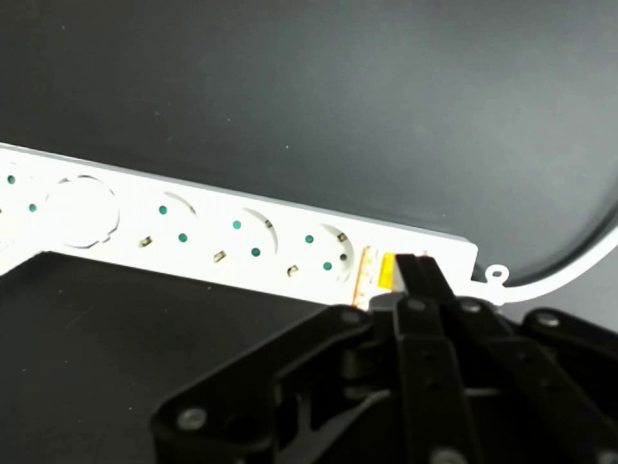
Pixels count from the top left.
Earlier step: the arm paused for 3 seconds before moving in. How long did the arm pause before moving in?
3 seconds

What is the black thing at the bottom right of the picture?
A robot gripper

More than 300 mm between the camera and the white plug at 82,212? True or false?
false

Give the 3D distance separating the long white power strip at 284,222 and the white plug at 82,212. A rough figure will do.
The direct distance between the long white power strip at 284,222 and the white plug at 82,212 works out to 108 mm.

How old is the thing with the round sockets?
I can't tell its age from the photo.

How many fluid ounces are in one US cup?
8 fluid ounces

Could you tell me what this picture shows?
A white power strip with several round sockets lies on a dark surface, with a black robot gripper reaching in from the bottom right near its yellow-orange part.

